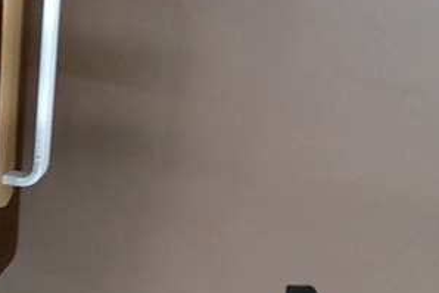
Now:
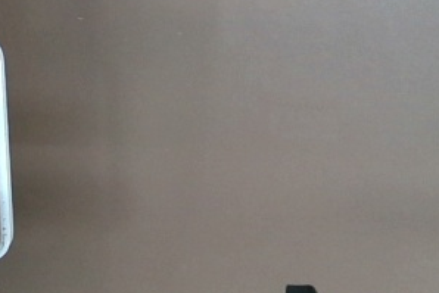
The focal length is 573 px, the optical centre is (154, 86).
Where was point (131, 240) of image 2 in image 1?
[177, 193]
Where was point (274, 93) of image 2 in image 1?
[355, 66]
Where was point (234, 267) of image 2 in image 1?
[280, 241]
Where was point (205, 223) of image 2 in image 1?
[256, 190]
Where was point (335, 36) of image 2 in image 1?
[436, 12]
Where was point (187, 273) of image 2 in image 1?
[230, 237]
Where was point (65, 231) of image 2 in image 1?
[113, 172]
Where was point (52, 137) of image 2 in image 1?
[112, 76]
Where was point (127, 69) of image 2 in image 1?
[198, 17]
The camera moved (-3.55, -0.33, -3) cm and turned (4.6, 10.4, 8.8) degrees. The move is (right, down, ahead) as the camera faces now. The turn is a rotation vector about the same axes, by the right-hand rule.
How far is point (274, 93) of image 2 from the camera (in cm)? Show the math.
Same point in image 1: (355, 66)
Lens distortion: small
Without the rotation = (355, 66) rotated by (-4.6, -10.4, -8.8) degrees = (243, 90)
Parallax in x = 243 - 274 = -31 px
Pixels from centre = 243 - 154 = 89 px
Depth = (focal length * move right - pixels from centre * move ahead) / parallax = (573 * (-3.55) - 89 * (-3)) / (-31) = (-2034.15 - (-267)) / (-31) = -1767.15 / (-31) = 57.0 cm
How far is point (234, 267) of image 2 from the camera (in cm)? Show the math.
Same point in image 1: (280, 241)
Lens distortion: small
Without the rotation = (280, 241) rotated by (-4.6, -10.4, -8.8) degrees = (202, 273)
Parallax in x = 202 - 234 = -32 px
Pixels from centre = 202 - 154 = 48 px
Depth = (focal length * move right - pixels from centre * move ahead) / parallax = (573 * (-3.55) - 48 * (-3)) / (-32) = (-2034.15 - (-144)) / (-32) = -1890.15 / (-32) = 59.1 cm
